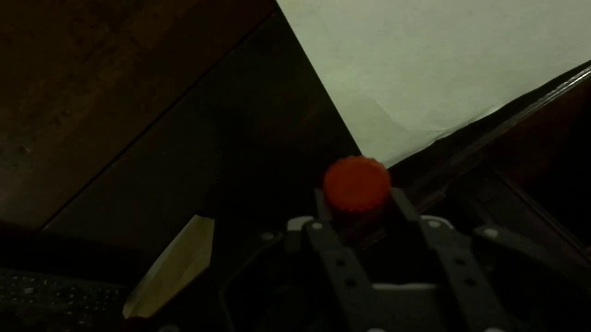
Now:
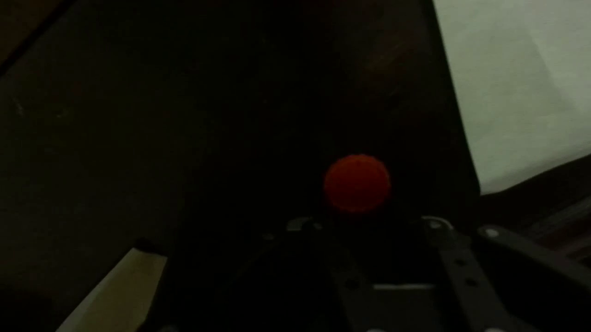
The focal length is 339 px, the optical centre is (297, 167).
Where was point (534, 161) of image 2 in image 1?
[395, 154]
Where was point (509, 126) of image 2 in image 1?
[377, 139]
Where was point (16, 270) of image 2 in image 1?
[132, 231]
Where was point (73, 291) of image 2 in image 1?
[161, 242]
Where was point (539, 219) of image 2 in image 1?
[409, 183]
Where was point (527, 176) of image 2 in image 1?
[394, 162]
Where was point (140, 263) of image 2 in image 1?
[199, 224]
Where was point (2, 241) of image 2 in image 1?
[128, 215]
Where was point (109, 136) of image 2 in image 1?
[186, 159]
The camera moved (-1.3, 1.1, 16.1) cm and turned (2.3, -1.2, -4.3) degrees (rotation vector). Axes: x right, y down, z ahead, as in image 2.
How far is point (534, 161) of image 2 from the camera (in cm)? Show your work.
Match in image 1: (395, 154)
Lens distortion: small
Corrected for the turn = (395, 154) rotated by (-2.3, 1.2, 4.3) degrees = (403, 175)
Parallax in x = 403 - 534 = -131 px
Pixels from centre = 403 - 297 = 106 px
Depth = (focal length * move right - pixels from centre * move ahead) / parallax = (339 * (-1.3) - 106 * 16.1) / (-131) = (-440.7 - 1706.6) / (-131) = -2147.3 / (-131) = 16.4 cm
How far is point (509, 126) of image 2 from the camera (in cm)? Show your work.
Match in image 1: (377, 139)
Lens distortion: small
Corrected for the turn = (377, 139) rotated by (-2.3, 1.2, 4.3) degrees = (386, 159)
Parallax in x = 386 - 509 = -123 px
Pixels from centre = 386 - 297 = 89 px
Depth = (focal length * move right - pixels from centre * move ahead) / parallax = (339 * (-1.3) - 89 * 16.1) / (-123) = (-440.7 - 1432.9) / (-123) = -1873.6 / (-123) = 15.2 cm
